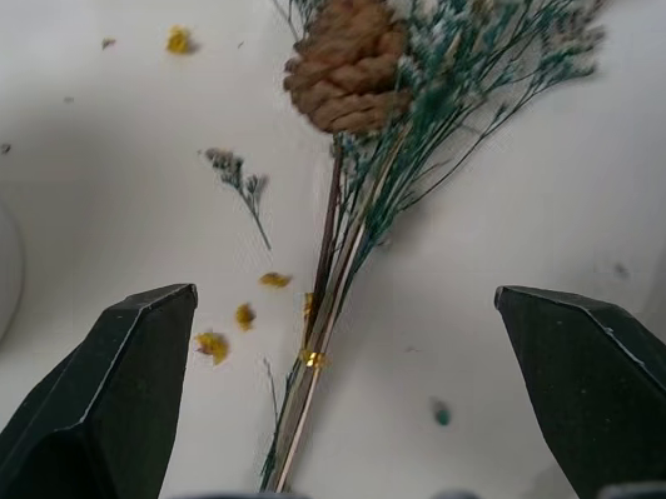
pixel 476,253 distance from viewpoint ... 16 cm.
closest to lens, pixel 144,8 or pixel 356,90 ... Pixel 356,90.
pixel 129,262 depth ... 17 cm.
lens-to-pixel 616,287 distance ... 16 cm.
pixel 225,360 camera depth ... 16 cm.
